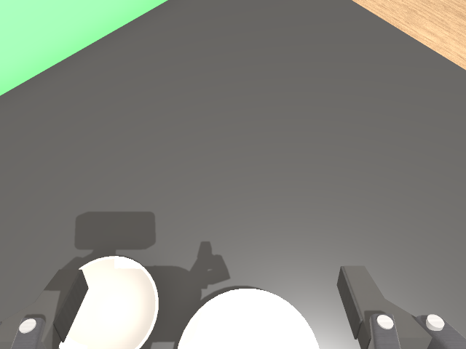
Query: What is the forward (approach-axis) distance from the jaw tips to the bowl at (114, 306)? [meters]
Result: 0.150 meters forward.
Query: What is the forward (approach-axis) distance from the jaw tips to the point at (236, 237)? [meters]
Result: 0.222 meters forward.
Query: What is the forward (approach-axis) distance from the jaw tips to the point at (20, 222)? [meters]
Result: 0.232 meters forward.
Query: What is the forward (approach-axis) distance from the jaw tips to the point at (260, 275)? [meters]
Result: 0.183 meters forward.
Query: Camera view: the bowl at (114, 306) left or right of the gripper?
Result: Looks like left.
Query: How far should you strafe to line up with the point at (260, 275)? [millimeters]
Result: It's 40 millimeters to the right.
